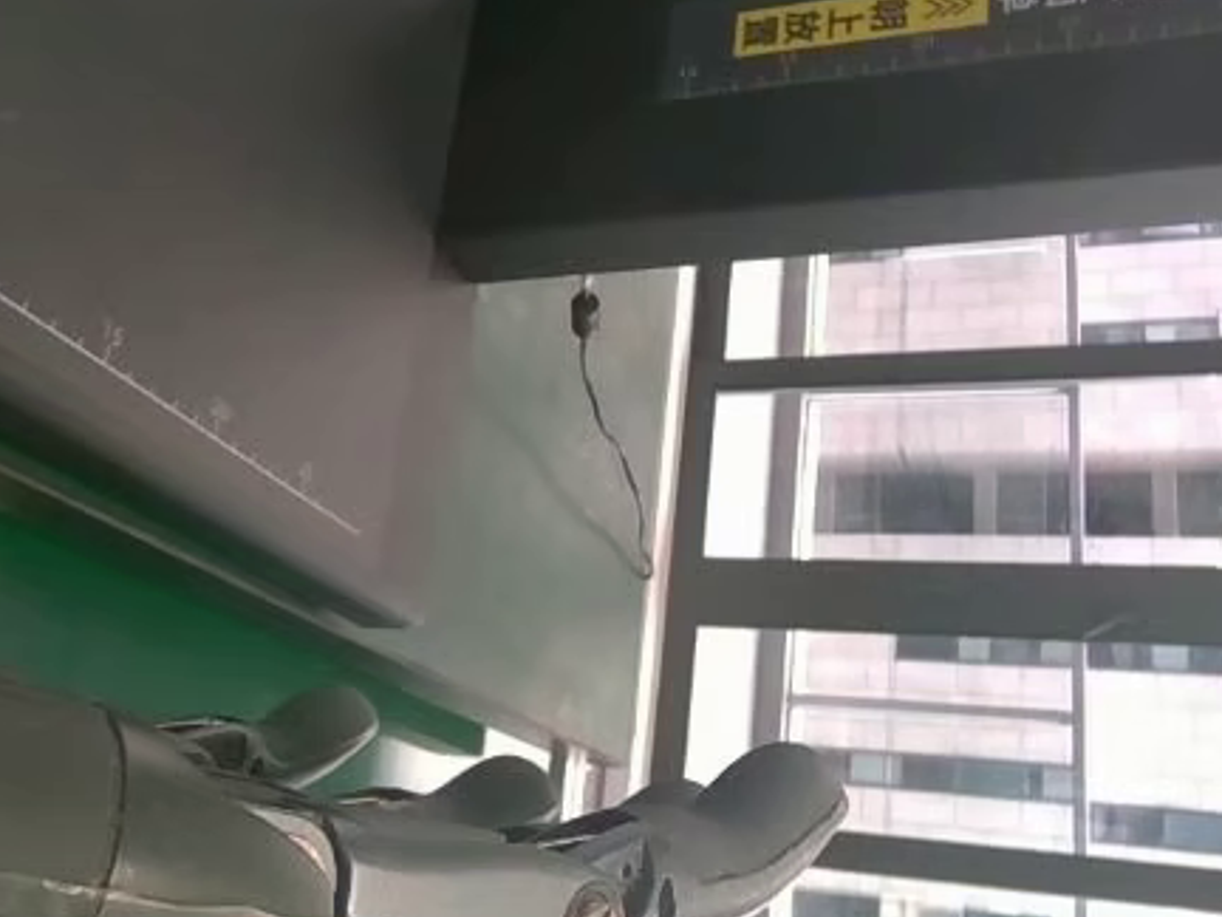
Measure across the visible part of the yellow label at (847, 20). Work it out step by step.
True size: about 9.0 cm
Endpoints: (737, 36), (989, 0)
Size in pixels = sqrt((989 - 737)^2 + (36 - 0)^2) = 255 px
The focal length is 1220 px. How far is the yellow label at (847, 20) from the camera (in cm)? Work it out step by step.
Distance from the camera = focal length * true size / size in pixels = 1220 * 9.0 / 255 = 43.1 cm
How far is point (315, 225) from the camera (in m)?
0.41
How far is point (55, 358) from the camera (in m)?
0.30
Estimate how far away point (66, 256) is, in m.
0.31
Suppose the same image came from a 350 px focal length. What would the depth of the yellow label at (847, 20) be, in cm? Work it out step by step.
Distance from the camera = focal length * true size / size in pixels = 350 * 9.0 / 255 = 12.4 cm
